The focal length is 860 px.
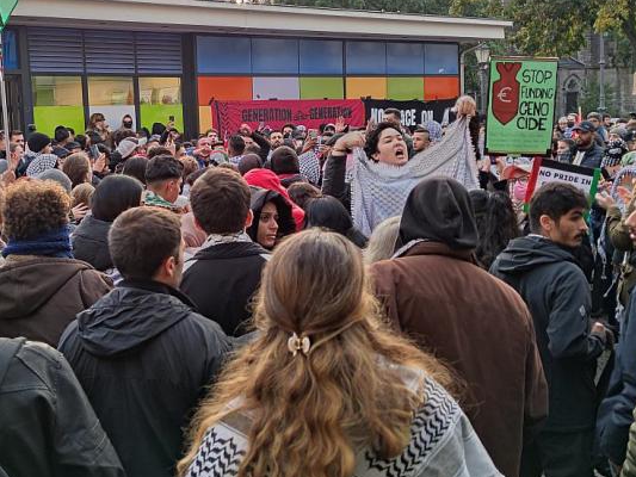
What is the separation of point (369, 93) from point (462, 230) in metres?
23.8

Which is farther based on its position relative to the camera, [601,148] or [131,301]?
[601,148]

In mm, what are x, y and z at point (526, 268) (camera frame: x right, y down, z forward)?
(965, 138, 4123)

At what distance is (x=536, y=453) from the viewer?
4.17 m

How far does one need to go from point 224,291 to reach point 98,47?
709 inches

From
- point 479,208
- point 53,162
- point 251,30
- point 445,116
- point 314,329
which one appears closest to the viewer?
point 314,329

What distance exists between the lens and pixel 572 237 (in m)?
4.31

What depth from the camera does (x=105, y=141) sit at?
14064mm

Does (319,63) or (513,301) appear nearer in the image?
(513,301)

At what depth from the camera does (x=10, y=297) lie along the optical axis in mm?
3491

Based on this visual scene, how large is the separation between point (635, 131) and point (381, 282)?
12267 mm

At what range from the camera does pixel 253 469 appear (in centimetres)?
192

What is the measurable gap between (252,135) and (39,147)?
344 centimetres

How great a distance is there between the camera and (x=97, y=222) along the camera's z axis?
190 inches

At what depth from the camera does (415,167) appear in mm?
7079

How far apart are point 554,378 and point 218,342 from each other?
5.82ft

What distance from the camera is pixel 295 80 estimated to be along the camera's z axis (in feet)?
80.1

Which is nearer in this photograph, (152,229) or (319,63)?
(152,229)

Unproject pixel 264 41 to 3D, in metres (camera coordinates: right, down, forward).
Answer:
(-1.50, -5.53, 23.75)

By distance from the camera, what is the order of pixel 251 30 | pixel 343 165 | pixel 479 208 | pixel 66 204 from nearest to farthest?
pixel 66 204 → pixel 479 208 → pixel 343 165 → pixel 251 30

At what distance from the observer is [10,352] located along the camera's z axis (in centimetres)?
239

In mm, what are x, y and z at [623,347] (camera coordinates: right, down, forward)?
(1223, 436, 3627)

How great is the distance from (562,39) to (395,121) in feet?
85.1
